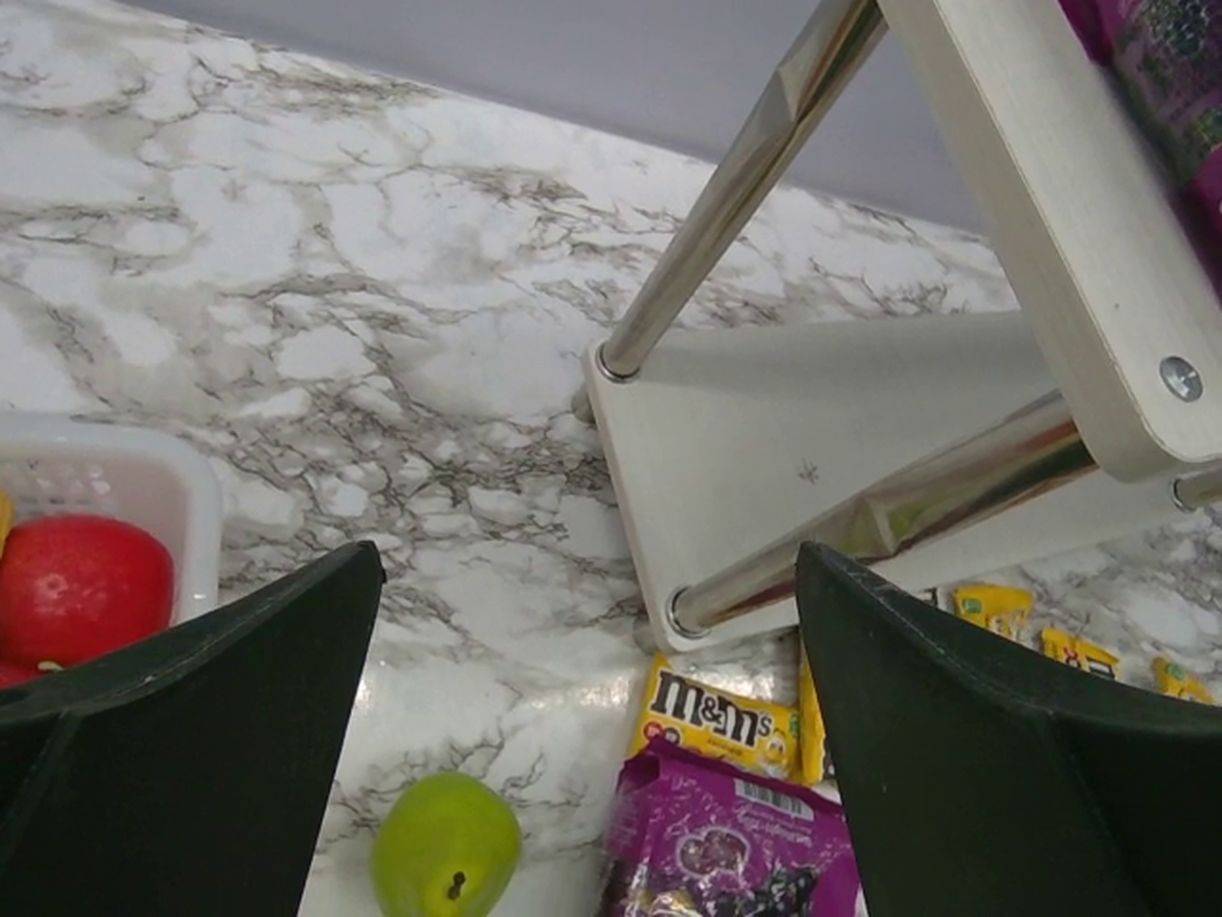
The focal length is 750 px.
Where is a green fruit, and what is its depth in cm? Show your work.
Position in the image: (447, 845)
Edge pixels: (375, 845), (520, 845)
Size in pixels = 520 − 375 = 145 px
Real size ≈ 6.9 cm
Depth = focal length × real size / size in pixels = 750 × 6.9 / 145 = 35.7 cm
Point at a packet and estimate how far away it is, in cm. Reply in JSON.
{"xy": [749, 734], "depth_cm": 45.5}
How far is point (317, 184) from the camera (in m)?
0.518
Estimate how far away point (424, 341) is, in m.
0.502
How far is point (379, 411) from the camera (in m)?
0.473
